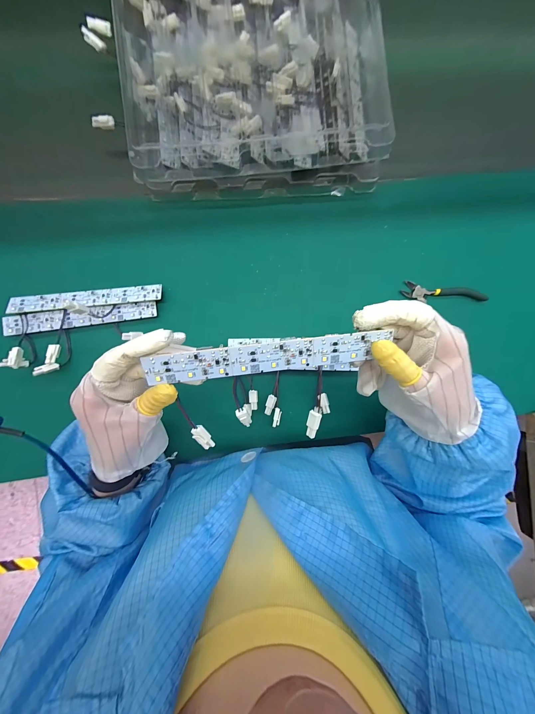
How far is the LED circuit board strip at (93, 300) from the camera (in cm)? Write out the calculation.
Edge pixels: (6, 307), (162, 292)
True span ~ 20.3 cm
Apparent span = sqrt((162 - 6)**2 + (307 - 292)**2) = 157 px
Focal length ~ 250 px
Distance = focal length * true span / apparent span = 250 * 20.3 / 157 = 32.3 cm
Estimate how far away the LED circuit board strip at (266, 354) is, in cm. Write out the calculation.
Edge pixels: (147, 356), (391, 339)
True span ~ 18.8 cm
Apparent span = sqrt((391 - 147)**2 + (356 - 339)**2) = 245 px
Distance = focal length * true span / apparent span = 250 * 18.8 / 245 = 19.2 cm
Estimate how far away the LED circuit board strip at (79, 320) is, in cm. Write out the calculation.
Edge pixels: (1, 326), (156, 309)
True span ~ 20.5 cm
Apparent span = sqrt((156 - 1)**2 + (326 - 309)**2) = 156 px
Distance = focal length * true span / apparent span = 250 * 20.5 / 156 = 32.9 cm
